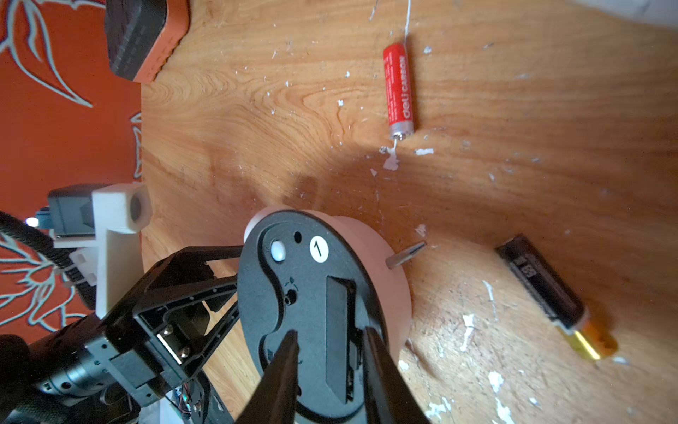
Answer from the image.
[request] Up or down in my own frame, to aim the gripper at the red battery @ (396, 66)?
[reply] up
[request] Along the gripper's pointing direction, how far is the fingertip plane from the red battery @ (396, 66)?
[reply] 90 mm
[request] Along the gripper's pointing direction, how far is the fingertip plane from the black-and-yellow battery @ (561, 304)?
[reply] 8 mm
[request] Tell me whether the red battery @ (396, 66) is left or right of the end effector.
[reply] right
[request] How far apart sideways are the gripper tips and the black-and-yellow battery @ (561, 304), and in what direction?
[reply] 92 mm right
